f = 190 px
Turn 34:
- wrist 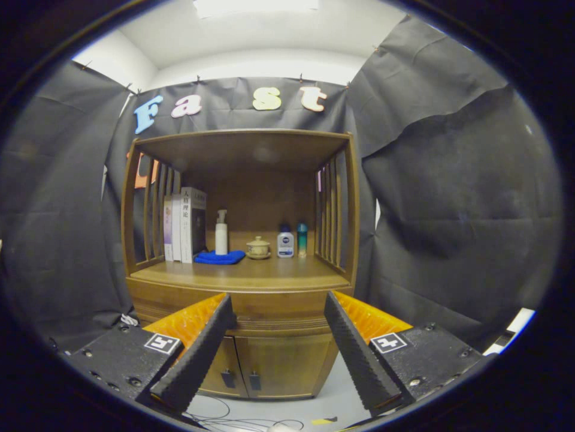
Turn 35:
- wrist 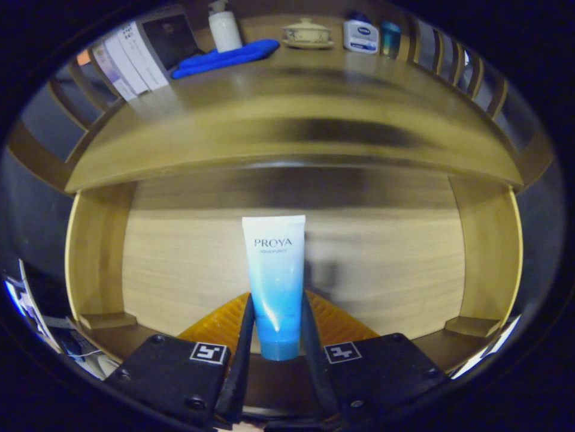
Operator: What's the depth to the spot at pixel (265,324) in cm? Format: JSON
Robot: {"value_cm": 11.4}
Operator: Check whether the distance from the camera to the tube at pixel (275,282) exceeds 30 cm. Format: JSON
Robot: {"value": false}
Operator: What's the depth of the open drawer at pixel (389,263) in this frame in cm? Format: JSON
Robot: {"value_cm": 18.1}
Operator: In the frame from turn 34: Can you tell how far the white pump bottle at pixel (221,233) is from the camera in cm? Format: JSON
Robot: {"value_cm": 66.4}
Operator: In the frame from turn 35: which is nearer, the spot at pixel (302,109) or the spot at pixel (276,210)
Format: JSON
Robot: {"value": "spot at pixel (302,109)"}
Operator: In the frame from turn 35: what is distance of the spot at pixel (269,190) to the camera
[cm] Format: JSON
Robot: {"value_cm": 22.2}
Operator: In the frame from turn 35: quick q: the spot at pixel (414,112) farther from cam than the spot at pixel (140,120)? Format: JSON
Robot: {"value": false}
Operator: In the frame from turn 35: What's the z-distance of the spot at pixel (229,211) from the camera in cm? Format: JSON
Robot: {"value_cm": 21.7}
